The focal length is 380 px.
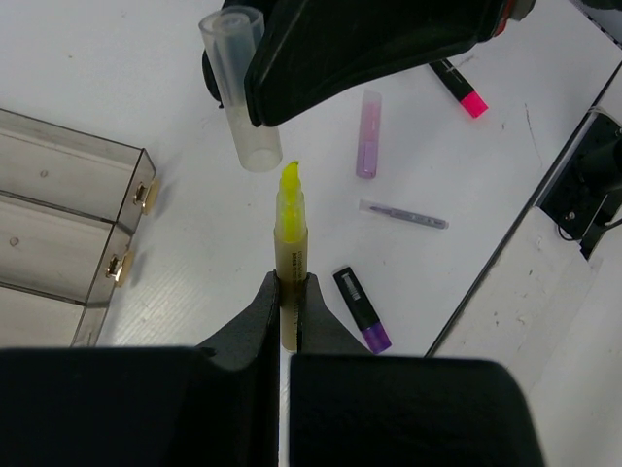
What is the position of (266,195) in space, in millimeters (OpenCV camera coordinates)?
(-51, -49, 458)

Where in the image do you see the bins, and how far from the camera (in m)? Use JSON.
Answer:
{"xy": [59, 174], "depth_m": 0.414}

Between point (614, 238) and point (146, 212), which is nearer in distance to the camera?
point (146, 212)

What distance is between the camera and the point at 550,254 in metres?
0.52

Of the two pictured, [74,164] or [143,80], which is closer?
[74,164]

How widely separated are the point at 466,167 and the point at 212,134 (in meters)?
0.34

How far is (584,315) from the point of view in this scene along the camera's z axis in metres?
0.53

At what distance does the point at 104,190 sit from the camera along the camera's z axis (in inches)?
16.57

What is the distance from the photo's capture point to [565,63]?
0.58 m

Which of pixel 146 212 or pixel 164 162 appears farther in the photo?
pixel 164 162

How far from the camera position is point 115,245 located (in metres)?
0.37

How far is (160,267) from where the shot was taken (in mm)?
421

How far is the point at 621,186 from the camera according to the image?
50.9 centimetres

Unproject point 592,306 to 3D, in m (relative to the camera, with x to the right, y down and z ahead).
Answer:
(0.401, 0.101, 0.533)

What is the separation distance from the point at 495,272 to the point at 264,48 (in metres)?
0.49

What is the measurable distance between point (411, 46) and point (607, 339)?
1.994 feet

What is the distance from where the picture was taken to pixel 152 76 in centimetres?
45.3

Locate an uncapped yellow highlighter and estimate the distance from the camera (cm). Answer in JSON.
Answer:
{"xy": [290, 228], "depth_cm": 11.7}

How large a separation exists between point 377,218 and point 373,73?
379 millimetres
